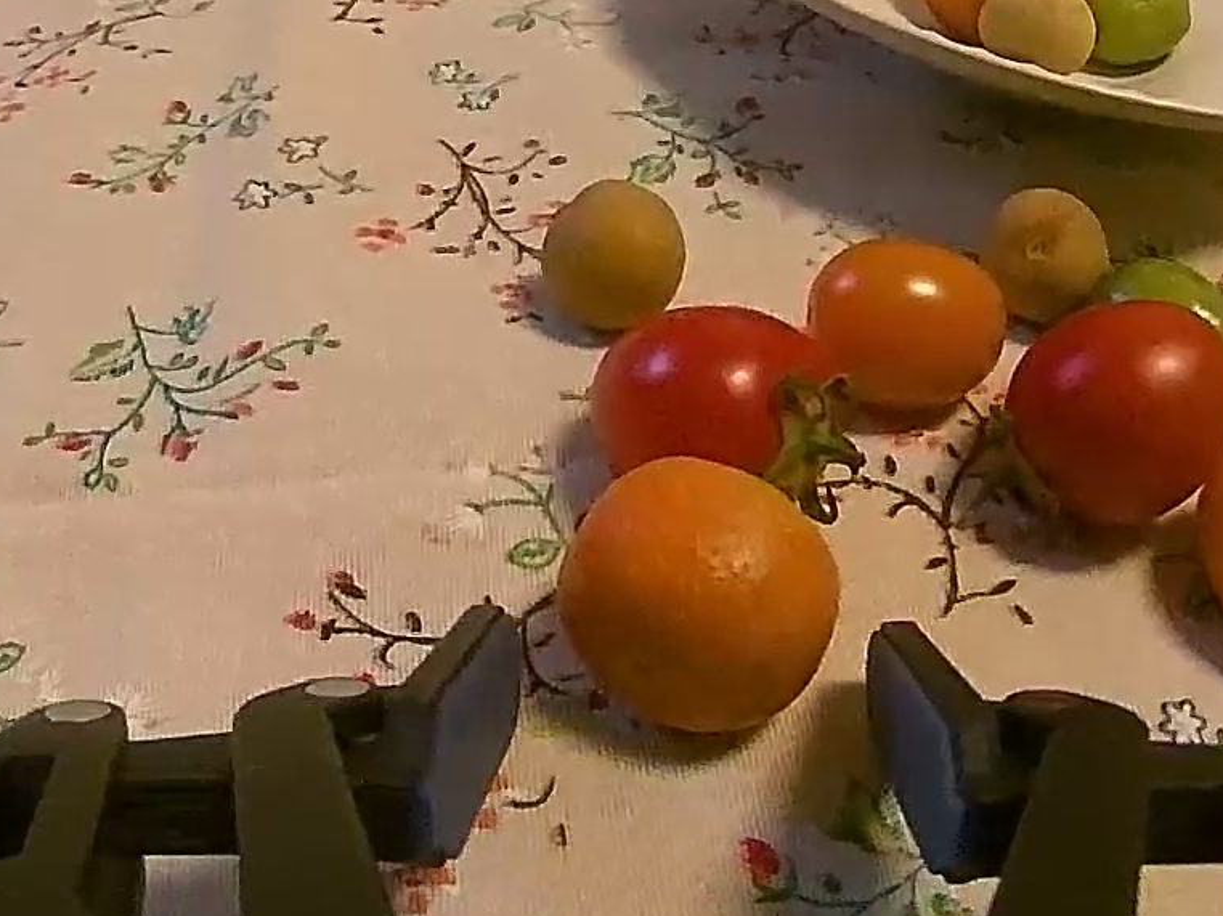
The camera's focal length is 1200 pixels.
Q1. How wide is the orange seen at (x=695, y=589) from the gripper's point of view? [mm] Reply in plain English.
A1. 35 millimeters or so.

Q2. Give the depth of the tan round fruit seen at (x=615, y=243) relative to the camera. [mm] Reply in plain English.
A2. Maybe 209 millimeters.

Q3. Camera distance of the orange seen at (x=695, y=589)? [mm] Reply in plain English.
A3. Maybe 144 millimeters.

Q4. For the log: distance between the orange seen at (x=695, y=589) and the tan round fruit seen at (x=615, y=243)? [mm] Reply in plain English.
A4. ~82 millimeters

